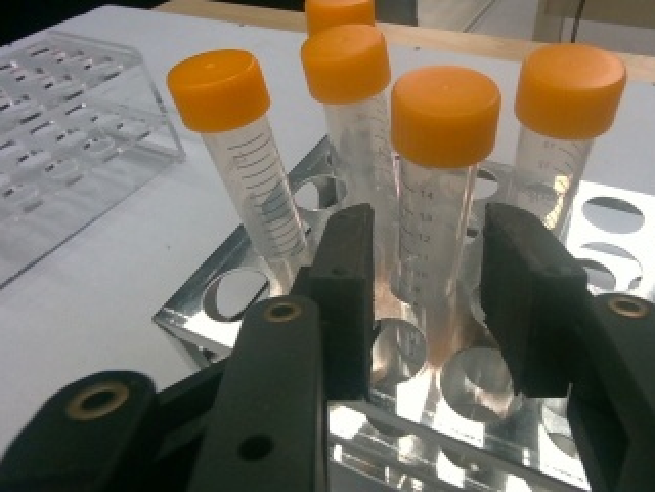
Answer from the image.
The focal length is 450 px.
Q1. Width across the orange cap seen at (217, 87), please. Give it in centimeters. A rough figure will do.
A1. about 2 cm

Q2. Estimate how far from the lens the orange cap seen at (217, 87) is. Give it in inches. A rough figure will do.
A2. about 4 in

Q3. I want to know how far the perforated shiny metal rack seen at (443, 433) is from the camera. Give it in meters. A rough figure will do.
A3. about 0.10 m

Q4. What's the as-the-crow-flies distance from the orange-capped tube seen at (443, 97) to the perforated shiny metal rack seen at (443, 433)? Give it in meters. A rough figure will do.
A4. about 0.07 m

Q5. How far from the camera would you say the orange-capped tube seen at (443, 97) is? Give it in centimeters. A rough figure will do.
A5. about 7 cm

